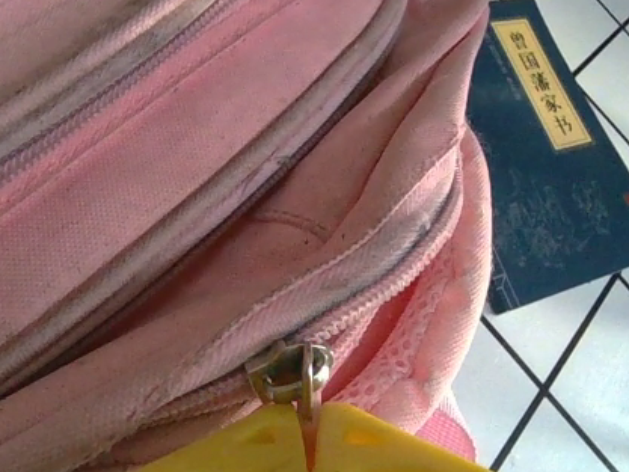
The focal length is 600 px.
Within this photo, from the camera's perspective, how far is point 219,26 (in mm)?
138

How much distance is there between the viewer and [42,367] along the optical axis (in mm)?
109

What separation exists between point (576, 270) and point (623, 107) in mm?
165

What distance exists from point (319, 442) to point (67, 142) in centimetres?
7.8

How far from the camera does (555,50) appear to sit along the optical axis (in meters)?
0.39

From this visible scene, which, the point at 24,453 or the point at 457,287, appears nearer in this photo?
the point at 24,453

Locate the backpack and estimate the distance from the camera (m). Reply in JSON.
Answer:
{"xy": [115, 128], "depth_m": 0.124}

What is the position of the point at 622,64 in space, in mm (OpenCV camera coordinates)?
(227, -127, 443)

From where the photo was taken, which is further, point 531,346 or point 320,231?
point 531,346

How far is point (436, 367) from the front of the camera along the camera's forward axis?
0.13 m

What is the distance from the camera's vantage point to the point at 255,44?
0.472 ft

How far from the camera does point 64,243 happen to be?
114 millimetres

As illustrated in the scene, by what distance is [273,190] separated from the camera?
0.447 feet

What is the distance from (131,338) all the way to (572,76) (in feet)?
1.18

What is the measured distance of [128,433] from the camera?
9.7 cm

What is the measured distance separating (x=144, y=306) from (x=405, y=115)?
2.90 inches

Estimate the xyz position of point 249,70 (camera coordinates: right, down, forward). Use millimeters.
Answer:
(-15, -39, 140)
